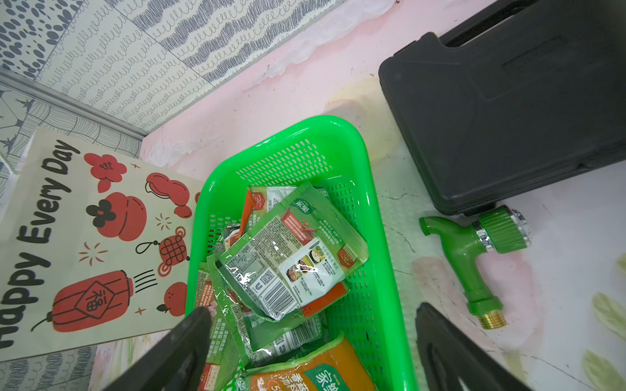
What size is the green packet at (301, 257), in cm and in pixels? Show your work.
Real size: about 15.5 cm
Opposite edges: (246, 306), (345, 219)
Size in pixels = sqrt((345 - 246)^2 + (306 - 219)^2) = 132 px
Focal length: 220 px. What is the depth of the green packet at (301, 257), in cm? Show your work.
Distance = focal length * real size / size in pixels = 220 * 15.5 / 132 = 25.8 cm
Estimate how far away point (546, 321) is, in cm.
19.2
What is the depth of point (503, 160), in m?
0.185
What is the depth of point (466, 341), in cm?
7.1
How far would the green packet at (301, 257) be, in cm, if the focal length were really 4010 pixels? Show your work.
Distance = focal length * real size / size in pixels = 4010 * 15.5 / 132 = 470.9 cm
